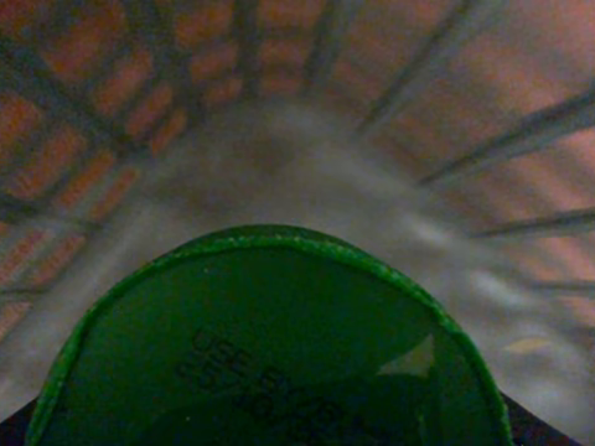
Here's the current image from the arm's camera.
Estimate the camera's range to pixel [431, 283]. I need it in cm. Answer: ~18.0 cm.
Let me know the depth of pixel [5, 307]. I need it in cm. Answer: ~15.0 cm.
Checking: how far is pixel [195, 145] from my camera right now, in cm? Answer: ~17.3 cm.
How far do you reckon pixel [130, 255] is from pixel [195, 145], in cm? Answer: ~5.6 cm.
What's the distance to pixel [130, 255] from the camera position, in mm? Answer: ~172 mm.
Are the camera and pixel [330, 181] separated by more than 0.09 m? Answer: Yes.
